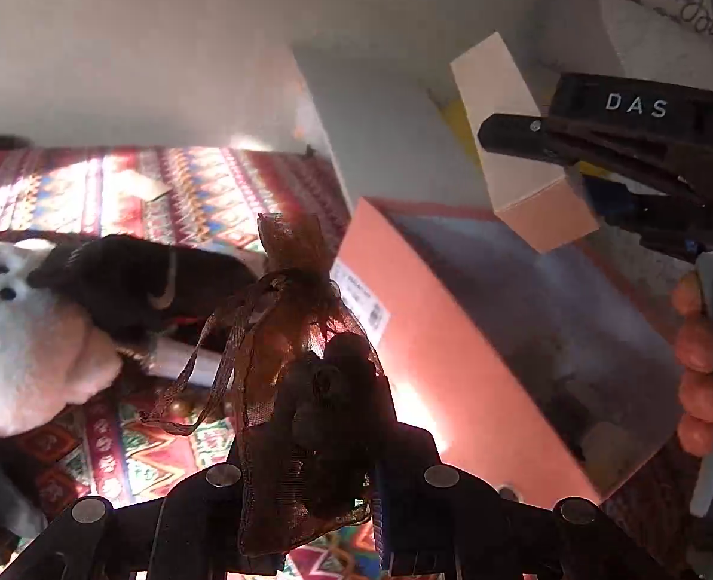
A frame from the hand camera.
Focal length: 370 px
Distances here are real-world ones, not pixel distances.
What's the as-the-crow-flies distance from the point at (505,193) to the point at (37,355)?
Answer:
About 24.9 cm, straight-line.
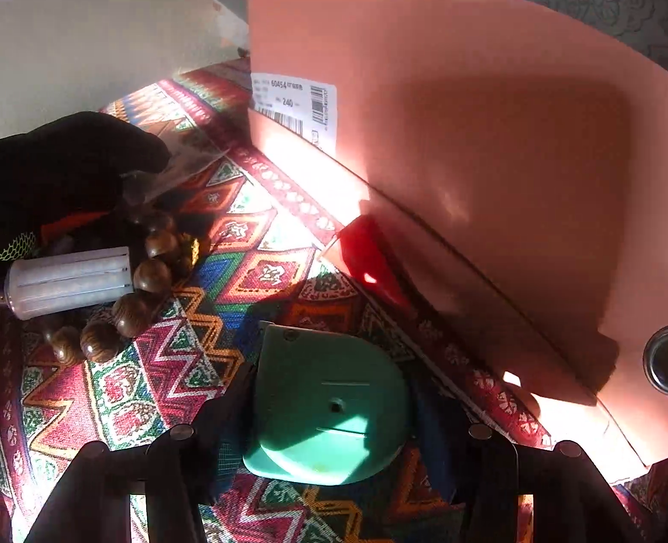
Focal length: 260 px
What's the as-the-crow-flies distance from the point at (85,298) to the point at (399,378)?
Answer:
About 13.1 cm, straight-line.
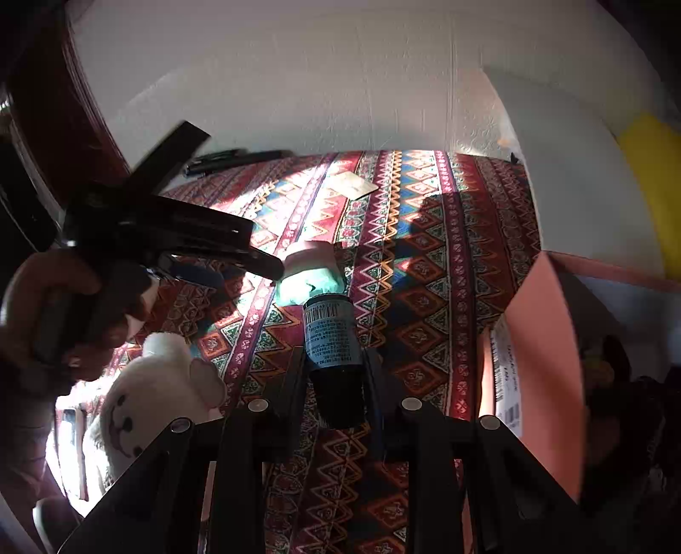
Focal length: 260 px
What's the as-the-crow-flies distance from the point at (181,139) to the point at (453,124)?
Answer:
About 54.6 cm, straight-line.
